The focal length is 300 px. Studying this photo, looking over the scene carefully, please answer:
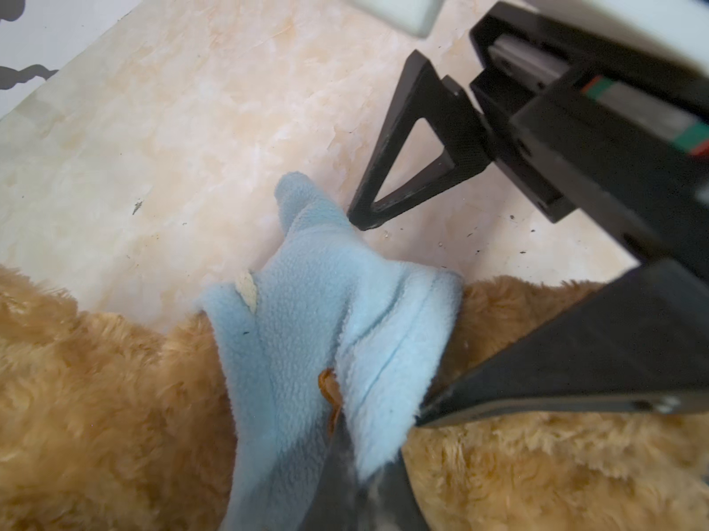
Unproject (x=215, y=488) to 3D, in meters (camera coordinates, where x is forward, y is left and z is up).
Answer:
(0.102, 0.046, -0.069)

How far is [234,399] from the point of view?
9.4 centimetres

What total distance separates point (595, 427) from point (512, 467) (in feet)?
0.080

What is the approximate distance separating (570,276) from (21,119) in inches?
24.02

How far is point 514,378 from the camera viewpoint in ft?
0.218

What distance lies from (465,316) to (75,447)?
130mm

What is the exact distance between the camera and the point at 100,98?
0.355m

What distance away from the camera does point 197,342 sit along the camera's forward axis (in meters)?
0.112

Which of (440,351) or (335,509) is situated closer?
(335,509)

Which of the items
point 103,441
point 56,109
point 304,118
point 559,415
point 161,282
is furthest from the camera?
point 56,109

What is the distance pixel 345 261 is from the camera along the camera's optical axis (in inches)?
4.11

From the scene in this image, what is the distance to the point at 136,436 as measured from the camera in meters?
0.103

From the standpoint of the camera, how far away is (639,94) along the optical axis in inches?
2.45

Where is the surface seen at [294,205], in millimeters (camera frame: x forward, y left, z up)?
(134, 27, 26)

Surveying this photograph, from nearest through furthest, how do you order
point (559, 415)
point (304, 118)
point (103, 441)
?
point (559, 415)
point (103, 441)
point (304, 118)

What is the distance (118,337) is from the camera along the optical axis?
0.126m

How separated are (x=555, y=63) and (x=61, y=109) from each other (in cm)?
51.9

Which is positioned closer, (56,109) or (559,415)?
(559,415)

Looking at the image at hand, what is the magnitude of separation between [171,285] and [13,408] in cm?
15.3

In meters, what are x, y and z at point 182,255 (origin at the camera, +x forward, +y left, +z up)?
(0.249, 0.143, 0.008)

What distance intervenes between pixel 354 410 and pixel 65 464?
3.59 inches

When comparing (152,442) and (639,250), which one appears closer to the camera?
(639,250)

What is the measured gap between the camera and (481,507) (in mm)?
88
